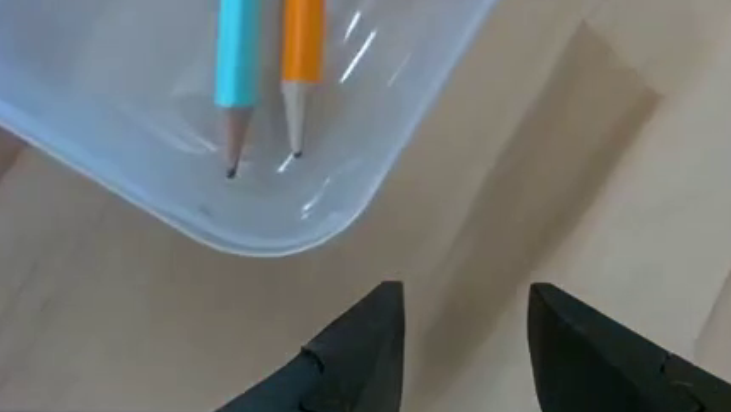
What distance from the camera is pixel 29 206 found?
103mm

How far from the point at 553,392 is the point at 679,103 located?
0.097 m

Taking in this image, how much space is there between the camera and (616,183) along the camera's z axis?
13.9 centimetres

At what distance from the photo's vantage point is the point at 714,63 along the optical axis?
0.145 metres

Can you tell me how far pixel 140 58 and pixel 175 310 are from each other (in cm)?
4.8

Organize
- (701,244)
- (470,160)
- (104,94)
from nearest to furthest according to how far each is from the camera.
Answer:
(104,94), (470,160), (701,244)

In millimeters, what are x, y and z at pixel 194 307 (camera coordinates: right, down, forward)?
(-33, 20, 113)

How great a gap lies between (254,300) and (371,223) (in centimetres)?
2.9

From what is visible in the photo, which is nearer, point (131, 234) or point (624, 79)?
point (131, 234)

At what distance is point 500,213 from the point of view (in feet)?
0.429

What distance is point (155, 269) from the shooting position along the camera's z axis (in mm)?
111

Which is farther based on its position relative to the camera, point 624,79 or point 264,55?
point 624,79

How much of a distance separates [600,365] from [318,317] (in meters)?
0.064

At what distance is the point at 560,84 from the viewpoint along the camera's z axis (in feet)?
0.435

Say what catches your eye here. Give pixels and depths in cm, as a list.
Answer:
- light blue pencil (237, 29): 10.3 cm
- orange pencil (303, 21): 10.5 cm

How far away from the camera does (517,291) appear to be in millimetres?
133

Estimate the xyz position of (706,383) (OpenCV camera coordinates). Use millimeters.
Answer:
(42, 22, 62)

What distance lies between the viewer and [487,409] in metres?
0.134
